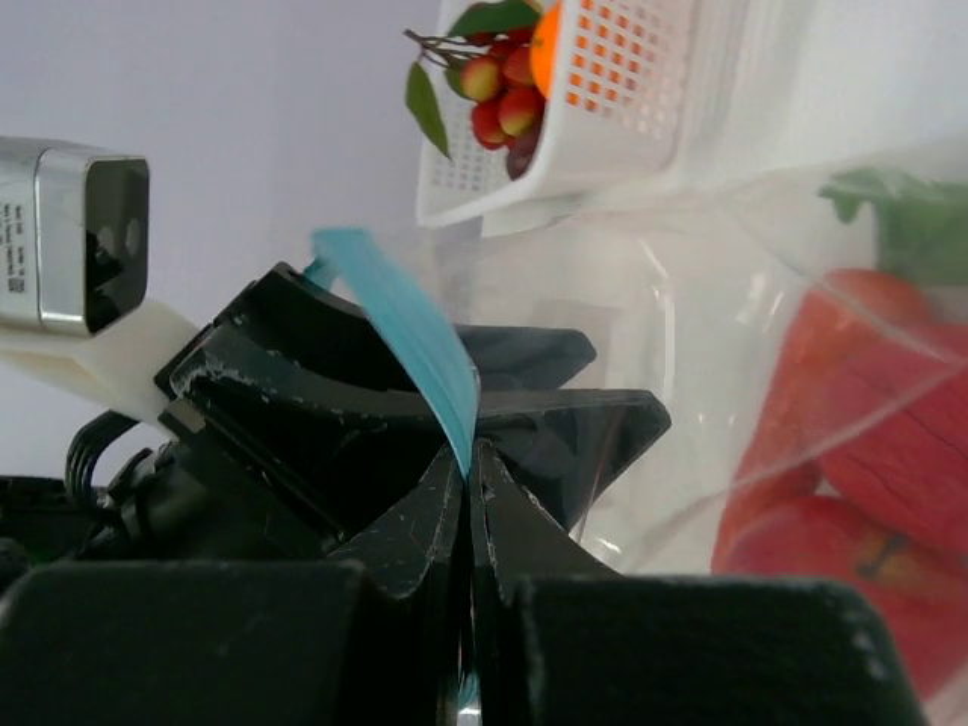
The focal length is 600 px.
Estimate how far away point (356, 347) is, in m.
0.202
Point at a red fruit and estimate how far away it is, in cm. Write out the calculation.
Position in the image: (522, 105)
Edge pixels: (521, 86), (521, 135)
Size in the image = 135 - 86 = 49 px
Real size ≈ 3.9 cm
Depth = focal length × real size / size in the image = 600 × 3.9 / 49 = 47.8 cm
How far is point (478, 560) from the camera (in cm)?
7.8
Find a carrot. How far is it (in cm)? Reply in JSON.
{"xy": [841, 310], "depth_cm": 23.7}
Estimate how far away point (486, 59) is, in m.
0.501
